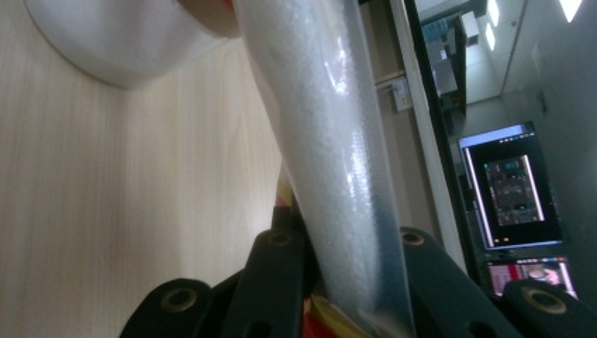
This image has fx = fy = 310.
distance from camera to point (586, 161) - 2.8 metres
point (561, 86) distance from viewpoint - 3.0 metres
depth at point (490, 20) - 3.5 metres
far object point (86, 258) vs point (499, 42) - Point (499, 42)
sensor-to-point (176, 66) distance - 0.2 metres
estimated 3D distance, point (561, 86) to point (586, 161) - 0.8 metres
